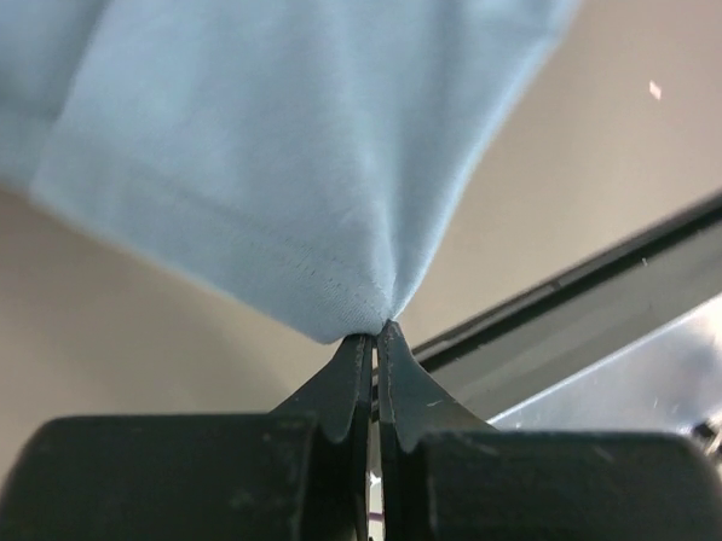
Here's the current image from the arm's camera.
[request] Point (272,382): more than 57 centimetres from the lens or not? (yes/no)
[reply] No
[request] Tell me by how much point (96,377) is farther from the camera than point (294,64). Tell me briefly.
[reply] About 6 centimetres.
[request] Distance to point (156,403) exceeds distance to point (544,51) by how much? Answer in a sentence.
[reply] That's about 6 centimetres.
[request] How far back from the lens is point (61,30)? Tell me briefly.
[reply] 15 centimetres or so.
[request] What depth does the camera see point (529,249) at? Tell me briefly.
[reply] About 31 centimetres.
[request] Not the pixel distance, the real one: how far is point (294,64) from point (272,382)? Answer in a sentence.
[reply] My estimate is 19 centimetres.
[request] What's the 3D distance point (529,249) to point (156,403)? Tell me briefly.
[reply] Estimated: 25 centimetres.
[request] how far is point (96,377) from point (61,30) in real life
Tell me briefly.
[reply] Around 17 centimetres.
